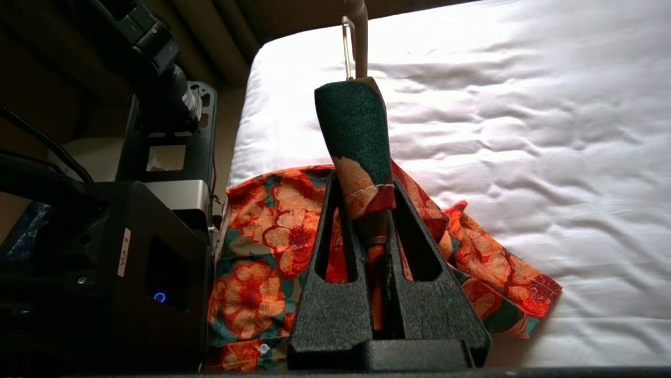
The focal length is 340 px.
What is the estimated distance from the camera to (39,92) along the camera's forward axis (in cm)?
148.3

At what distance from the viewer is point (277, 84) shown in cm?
64.0

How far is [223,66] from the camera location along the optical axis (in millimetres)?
1503

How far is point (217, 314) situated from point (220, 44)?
1.23 metres

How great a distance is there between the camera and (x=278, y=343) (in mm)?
428

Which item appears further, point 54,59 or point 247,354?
point 54,59

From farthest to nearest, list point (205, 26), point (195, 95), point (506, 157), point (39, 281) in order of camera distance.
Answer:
1. point (205, 26)
2. point (195, 95)
3. point (506, 157)
4. point (39, 281)

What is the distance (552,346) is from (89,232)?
479mm

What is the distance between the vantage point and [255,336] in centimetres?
44.5

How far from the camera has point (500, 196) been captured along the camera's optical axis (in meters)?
0.47

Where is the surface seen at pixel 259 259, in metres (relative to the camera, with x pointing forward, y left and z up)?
(0.493, 0.111, -0.100)

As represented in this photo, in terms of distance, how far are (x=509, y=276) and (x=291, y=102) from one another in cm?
44.5

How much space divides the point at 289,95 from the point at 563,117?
1.477ft

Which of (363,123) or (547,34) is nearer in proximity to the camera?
(363,123)

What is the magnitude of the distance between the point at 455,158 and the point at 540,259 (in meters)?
0.18

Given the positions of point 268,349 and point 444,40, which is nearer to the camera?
point 268,349

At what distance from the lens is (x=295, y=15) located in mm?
1430

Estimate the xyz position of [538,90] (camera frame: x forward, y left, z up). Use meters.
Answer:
(0.531, -0.323, 0.159)

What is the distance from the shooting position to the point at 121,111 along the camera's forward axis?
5.695ft

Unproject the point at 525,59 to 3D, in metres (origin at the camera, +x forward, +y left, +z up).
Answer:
(0.556, -0.317, 0.218)

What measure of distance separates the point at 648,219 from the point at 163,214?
0.59 meters

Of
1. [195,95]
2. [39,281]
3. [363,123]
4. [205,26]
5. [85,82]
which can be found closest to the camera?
[363,123]

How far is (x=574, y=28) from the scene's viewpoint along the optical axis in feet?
1.84
